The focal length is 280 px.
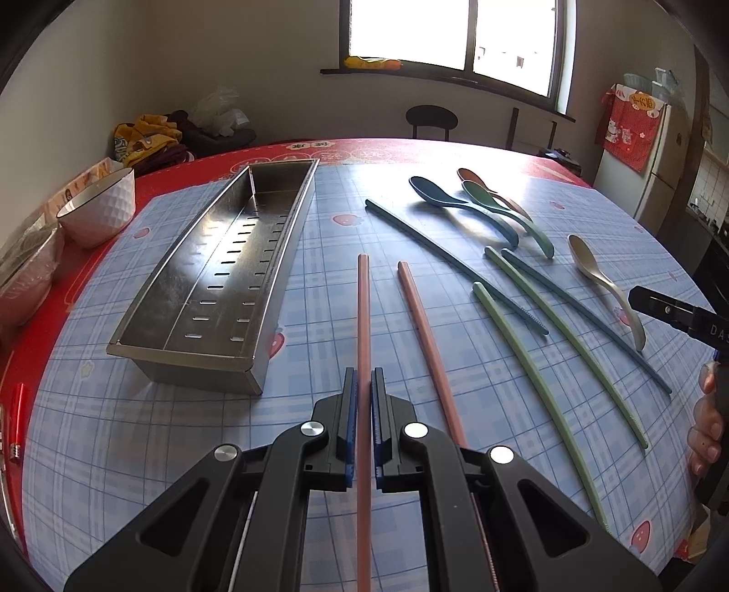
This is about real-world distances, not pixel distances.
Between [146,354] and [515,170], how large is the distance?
0.634 m

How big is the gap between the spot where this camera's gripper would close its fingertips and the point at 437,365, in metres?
0.047

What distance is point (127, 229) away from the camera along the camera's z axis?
0.281 metres

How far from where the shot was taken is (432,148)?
0.515 meters

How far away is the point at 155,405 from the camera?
0.417 ft

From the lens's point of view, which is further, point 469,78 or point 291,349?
point 469,78

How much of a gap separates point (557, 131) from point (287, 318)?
76.87 inches

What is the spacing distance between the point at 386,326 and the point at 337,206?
0.572ft

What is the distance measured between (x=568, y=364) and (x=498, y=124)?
1.559 metres

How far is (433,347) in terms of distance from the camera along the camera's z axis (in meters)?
0.160

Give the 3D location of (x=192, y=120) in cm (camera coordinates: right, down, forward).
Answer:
(-65.1, -70.2, 76.1)

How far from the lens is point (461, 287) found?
20.6 centimetres

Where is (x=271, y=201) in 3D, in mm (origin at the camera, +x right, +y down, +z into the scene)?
(-108, -120, 305)

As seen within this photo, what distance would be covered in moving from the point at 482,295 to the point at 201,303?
0.687 ft

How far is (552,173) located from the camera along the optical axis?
19.99 inches

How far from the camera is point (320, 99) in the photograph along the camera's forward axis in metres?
0.989

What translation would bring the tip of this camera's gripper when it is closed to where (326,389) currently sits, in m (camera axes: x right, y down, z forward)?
(-0.019, 0.012, 0.015)

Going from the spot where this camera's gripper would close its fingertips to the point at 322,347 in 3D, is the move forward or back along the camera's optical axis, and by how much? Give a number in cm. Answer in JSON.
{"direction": "forward", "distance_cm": 3.5}

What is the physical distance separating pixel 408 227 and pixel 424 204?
0.071m

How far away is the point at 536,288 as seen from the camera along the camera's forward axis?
0.209 metres

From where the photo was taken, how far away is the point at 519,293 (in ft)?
0.666

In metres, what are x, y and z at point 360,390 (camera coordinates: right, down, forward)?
(-0.001, 0.037, 0.116)

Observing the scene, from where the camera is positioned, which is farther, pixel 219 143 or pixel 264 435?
pixel 219 143

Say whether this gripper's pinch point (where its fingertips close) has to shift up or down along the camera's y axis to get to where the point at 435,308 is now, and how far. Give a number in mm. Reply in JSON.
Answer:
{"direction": "up", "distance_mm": 31}

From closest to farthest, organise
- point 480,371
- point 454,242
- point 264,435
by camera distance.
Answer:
point 264,435 → point 480,371 → point 454,242

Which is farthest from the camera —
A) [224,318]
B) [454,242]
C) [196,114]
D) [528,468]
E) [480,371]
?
[196,114]

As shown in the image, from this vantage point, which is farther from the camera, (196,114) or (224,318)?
(196,114)
